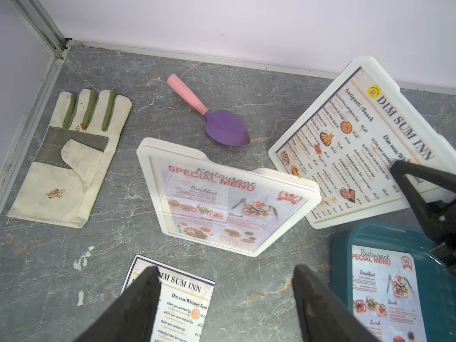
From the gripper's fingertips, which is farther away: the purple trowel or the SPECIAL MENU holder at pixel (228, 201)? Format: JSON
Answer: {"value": "purple trowel"}
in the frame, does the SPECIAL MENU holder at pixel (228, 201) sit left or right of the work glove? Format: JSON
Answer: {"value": "right"}
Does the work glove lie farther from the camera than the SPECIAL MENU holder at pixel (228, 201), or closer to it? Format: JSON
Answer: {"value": "farther"}
